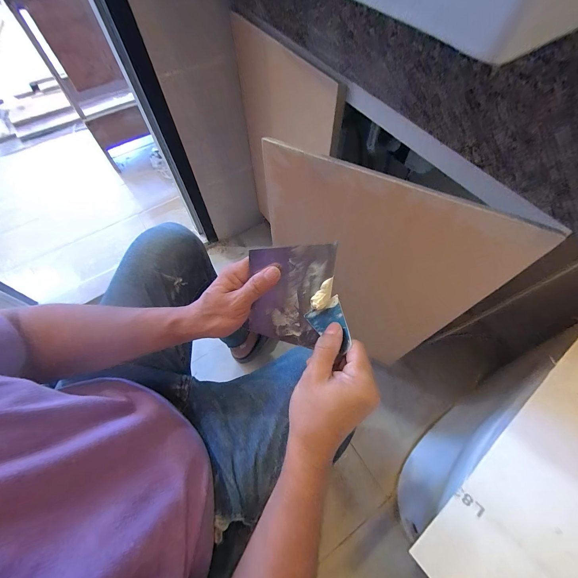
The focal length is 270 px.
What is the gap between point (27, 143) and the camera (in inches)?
52.17

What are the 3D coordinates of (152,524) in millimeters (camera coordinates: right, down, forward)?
(-117, 201, 231)

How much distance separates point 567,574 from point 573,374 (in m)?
0.241

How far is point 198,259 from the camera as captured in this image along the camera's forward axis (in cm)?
47.8

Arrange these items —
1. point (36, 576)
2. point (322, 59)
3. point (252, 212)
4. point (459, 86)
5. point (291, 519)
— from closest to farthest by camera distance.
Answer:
point (36, 576)
point (291, 519)
point (459, 86)
point (322, 59)
point (252, 212)

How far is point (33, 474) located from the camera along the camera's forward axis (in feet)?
0.632

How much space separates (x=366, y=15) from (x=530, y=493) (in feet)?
1.967

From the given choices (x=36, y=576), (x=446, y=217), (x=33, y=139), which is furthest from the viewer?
(x=33, y=139)

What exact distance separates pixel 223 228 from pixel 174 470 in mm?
880

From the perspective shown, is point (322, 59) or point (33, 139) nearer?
point (322, 59)

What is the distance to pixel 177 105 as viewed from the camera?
2.226ft

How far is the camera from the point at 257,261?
1.012ft

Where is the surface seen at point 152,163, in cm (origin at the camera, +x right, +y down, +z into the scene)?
(-61.6, -56.5, 122.1)

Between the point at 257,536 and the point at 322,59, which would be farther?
the point at 322,59

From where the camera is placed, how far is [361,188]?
349 mm

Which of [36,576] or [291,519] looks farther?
[291,519]

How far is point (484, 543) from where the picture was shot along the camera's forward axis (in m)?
0.300

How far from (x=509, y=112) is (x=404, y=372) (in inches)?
30.13

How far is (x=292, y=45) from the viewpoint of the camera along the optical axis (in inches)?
17.94

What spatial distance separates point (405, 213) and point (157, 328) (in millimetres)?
348

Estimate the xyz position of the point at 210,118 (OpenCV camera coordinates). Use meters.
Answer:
(-0.213, -0.467, 0.740)

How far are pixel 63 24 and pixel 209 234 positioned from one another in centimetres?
70.3

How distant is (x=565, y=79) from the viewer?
0.212 m
